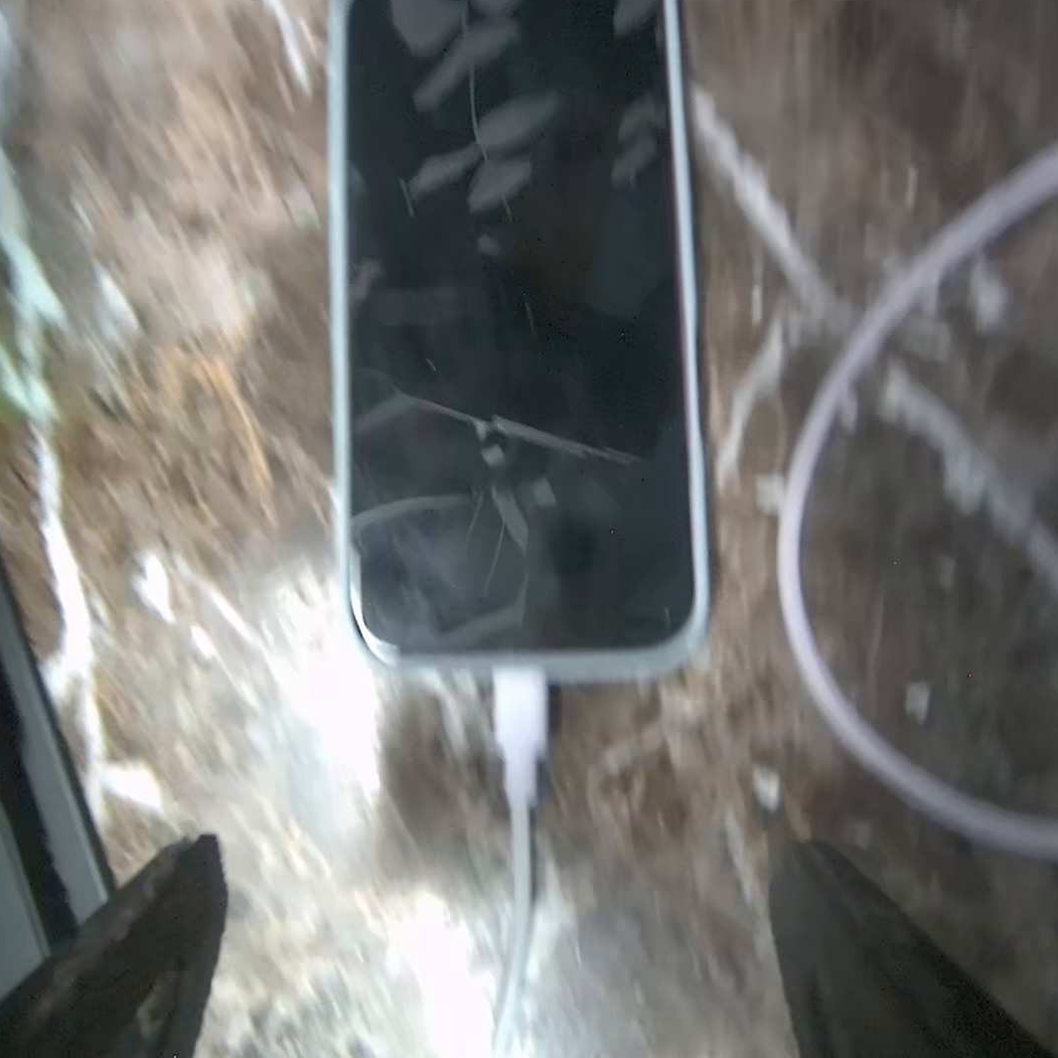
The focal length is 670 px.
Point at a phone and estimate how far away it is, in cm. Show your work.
Location: (514, 243)
Endpoints: (331, 296), (696, 282)
Span in pixels = √((696 − 331)² + (296 − 282)²) = 365 px
Physical span ≈ 7.8 cm
Distance = focal length × physical span ÷ span in pixels = 670 × 7.8 ÷ 365 = 14.3 cm
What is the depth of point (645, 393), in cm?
13.5
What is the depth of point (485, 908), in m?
0.14
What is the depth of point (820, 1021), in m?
0.08
